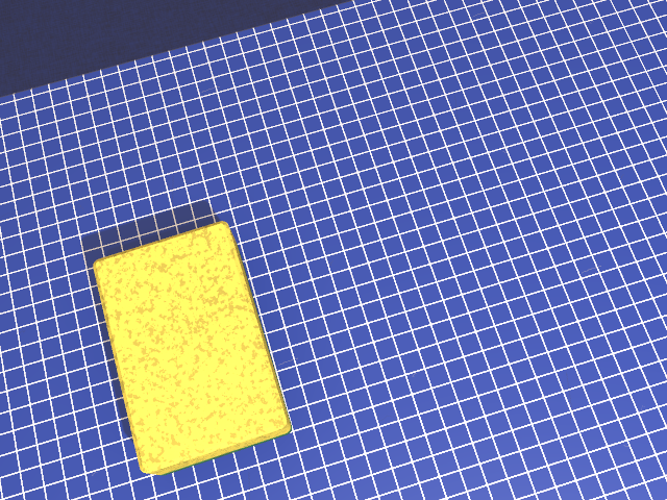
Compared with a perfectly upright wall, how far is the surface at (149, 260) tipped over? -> approx. 90°
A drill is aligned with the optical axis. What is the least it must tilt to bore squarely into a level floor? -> approx. 19°
